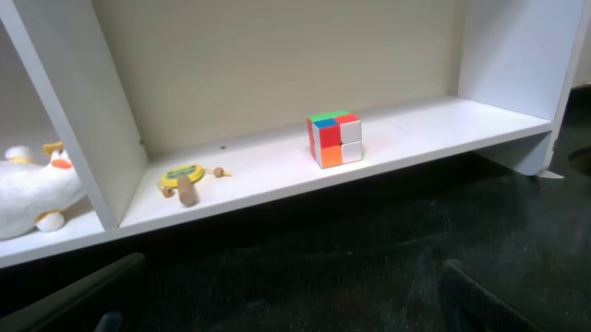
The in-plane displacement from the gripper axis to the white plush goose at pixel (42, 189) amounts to 24.4 cm left and 7.9 cm down.
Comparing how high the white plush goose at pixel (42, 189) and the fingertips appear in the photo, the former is higher.
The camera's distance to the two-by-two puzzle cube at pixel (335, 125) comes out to 33.4 cm.
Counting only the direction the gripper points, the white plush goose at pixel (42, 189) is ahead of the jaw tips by 16.5 cm.
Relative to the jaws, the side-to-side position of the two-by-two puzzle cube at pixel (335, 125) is 4.1 cm right.
